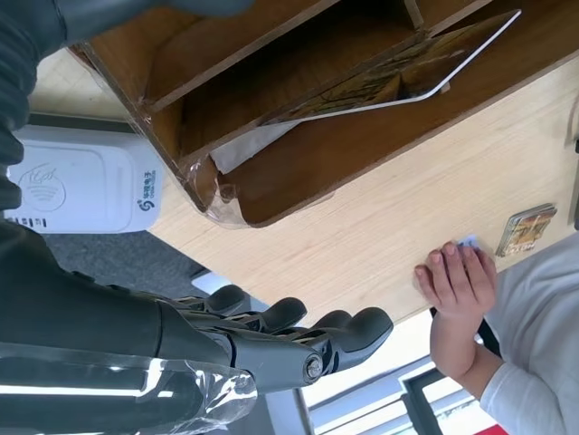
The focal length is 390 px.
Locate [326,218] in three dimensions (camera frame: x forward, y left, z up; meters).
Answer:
(0.393, -0.037, -0.001)

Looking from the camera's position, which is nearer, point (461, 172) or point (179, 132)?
point (179, 132)

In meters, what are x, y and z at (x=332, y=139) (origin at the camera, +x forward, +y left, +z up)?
(0.172, -0.019, 0.034)

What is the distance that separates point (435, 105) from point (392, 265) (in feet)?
1.191

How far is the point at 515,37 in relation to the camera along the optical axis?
6.25 inches

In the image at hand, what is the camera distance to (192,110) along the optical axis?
175mm

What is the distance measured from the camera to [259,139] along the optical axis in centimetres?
18.2

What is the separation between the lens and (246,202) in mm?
174

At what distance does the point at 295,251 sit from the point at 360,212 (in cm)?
8.0

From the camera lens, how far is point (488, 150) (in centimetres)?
39.0

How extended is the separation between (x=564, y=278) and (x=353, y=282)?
518 mm

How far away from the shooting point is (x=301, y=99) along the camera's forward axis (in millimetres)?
150

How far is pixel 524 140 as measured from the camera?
394 millimetres

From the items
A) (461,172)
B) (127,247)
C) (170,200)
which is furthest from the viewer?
(127,247)

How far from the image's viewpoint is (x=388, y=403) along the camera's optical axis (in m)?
3.354

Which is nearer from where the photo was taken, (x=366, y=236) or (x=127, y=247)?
(x=366, y=236)

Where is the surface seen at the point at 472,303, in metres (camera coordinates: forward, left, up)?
(0.519, -0.244, -0.114)

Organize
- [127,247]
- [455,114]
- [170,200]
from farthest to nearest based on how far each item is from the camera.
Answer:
1. [127,247]
2. [170,200]
3. [455,114]

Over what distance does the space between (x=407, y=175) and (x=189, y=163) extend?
10.74 inches

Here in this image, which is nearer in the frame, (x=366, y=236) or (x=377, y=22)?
(x=377, y=22)

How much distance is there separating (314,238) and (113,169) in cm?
21.8

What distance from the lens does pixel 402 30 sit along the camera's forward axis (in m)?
0.148

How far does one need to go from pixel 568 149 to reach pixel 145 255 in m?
1.329
